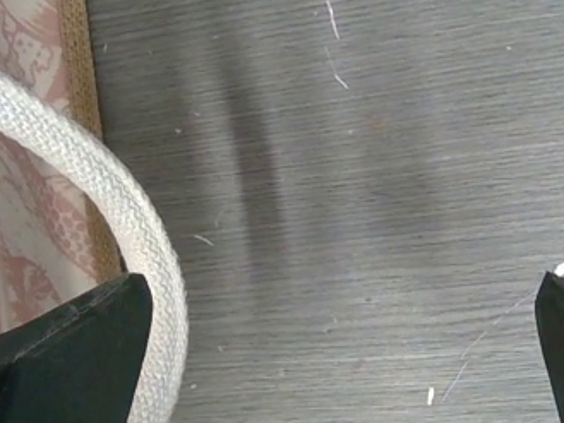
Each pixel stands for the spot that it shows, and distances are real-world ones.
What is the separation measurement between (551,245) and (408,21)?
11.2 centimetres

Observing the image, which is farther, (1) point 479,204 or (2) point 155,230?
(1) point 479,204

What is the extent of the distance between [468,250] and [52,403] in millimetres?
211

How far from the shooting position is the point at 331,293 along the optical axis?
0.300 metres

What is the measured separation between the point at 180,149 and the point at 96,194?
5.02 inches

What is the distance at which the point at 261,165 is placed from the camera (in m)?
0.302

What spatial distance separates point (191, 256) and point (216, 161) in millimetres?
45

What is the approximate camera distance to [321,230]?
298mm

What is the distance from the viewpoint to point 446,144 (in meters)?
0.280

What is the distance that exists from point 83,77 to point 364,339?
0.569ft

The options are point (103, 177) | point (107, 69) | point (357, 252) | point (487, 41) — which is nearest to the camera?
point (103, 177)

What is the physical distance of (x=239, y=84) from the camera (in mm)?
301

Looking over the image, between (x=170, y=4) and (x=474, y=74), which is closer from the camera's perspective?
(x=474, y=74)

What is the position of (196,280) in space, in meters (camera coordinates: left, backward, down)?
(0.039, -0.316, 0.032)

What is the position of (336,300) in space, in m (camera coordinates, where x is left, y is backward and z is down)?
(-0.025, -0.300, 0.040)

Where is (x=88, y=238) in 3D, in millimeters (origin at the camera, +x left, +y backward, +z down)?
(89, -323, 13)

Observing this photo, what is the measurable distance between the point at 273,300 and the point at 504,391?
0.110 m

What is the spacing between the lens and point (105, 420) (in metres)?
0.128

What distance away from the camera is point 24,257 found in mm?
257

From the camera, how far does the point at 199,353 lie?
32.0cm

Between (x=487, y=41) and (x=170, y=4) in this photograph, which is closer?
(x=487, y=41)

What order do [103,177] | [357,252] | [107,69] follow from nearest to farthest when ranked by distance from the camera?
[103,177], [357,252], [107,69]

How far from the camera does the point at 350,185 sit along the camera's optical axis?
293 mm
